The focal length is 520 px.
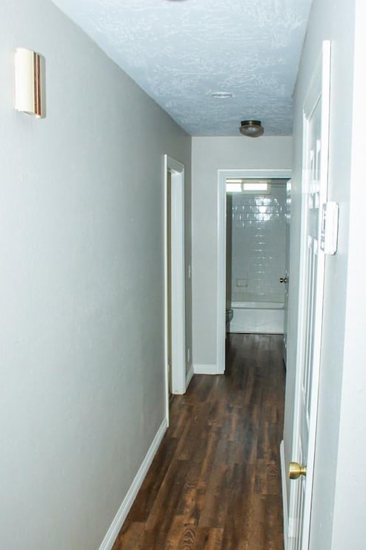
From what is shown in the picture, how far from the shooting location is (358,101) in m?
0.94

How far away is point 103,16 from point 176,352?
326 centimetres

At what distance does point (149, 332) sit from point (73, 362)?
4.48 feet

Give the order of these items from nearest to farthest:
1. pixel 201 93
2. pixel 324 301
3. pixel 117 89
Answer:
pixel 324 301 → pixel 117 89 → pixel 201 93

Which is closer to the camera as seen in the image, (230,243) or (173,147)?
(173,147)

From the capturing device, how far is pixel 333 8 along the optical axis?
1262 millimetres

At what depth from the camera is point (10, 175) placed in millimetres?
1571

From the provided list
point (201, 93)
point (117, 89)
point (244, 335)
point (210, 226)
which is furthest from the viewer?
point (244, 335)

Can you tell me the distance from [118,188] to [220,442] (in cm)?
212

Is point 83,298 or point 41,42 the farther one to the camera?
point 83,298

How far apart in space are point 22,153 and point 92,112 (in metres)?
0.73

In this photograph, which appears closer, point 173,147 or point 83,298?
point 83,298

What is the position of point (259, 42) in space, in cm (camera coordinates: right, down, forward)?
(33, -101, 230)

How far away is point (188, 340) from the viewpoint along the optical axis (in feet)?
16.9

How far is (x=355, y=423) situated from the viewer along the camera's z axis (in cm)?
100

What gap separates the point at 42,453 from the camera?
179 cm

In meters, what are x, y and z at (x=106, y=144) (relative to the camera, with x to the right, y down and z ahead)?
(-0.36, -0.62, 2.50)

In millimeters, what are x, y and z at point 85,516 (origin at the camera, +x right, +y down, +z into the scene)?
(-425, 1049, 2225)

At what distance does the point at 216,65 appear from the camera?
8.71 feet

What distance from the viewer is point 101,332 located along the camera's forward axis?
242 cm

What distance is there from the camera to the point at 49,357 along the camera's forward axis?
1.85 m

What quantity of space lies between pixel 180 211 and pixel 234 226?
344 cm

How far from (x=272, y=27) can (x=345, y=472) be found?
1.77 meters
